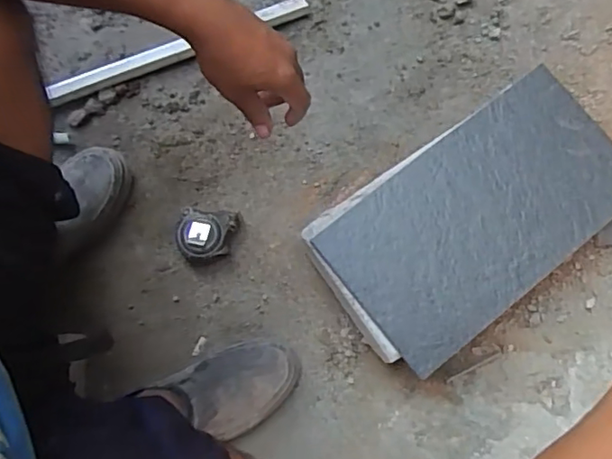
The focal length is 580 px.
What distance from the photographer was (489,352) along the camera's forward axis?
780mm

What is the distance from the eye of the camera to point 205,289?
804 millimetres

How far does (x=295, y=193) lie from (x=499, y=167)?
0.278 meters

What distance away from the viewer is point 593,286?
804 mm

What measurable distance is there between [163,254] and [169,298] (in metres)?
0.064

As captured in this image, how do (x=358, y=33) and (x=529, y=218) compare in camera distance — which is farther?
(x=358, y=33)

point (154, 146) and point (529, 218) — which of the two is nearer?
point (529, 218)

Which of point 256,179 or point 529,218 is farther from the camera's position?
point 256,179

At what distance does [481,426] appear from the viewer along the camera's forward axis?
0.759 metres

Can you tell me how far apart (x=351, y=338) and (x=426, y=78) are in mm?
409

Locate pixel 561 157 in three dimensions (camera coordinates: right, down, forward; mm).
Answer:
(336, -95, 766)

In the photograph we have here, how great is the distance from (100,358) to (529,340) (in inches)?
22.76

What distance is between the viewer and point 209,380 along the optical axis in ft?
2.334

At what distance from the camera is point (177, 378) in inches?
28.02

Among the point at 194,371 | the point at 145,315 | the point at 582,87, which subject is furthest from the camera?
the point at 582,87

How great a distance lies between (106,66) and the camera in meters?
0.849

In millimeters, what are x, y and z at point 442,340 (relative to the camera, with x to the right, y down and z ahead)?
(166, 135, 706)

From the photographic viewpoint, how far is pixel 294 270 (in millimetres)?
810

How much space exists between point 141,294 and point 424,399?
40.9cm

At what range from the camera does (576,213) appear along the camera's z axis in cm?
74.3

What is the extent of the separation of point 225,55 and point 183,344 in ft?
1.436

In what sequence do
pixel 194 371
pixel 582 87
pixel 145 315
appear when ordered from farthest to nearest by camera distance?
pixel 582 87 > pixel 145 315 > pixel 194 371

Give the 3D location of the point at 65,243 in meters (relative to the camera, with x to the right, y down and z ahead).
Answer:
(-0.317, 0.018, 0.766)
